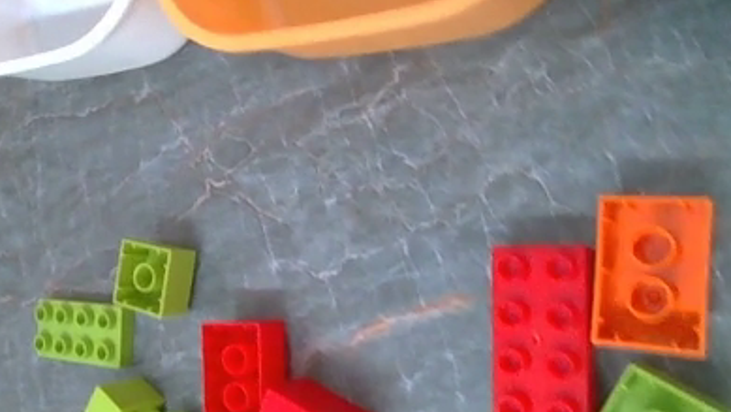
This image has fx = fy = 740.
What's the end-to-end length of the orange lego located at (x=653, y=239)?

4.7 cm or so.

